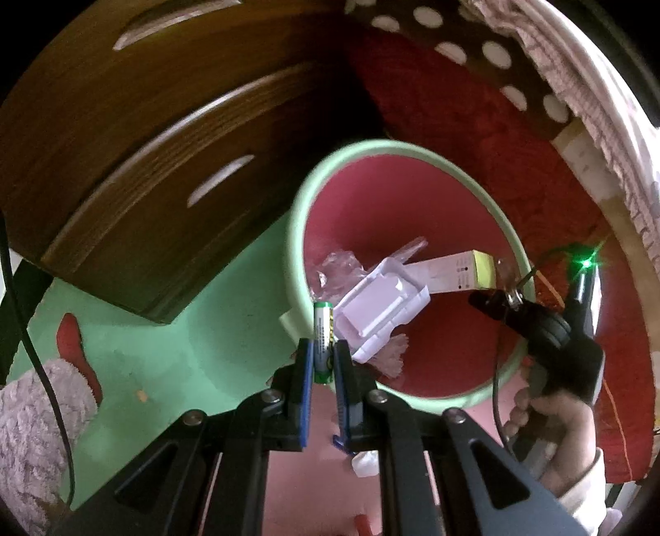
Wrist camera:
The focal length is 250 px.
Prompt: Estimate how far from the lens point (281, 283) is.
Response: Maybe 17.0 inches.

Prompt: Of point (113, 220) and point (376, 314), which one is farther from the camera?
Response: point (376, 314)

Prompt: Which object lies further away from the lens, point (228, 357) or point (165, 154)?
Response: Point (228, 357) is more distant.

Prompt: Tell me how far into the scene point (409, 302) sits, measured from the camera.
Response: Roughly 10.9 inches.

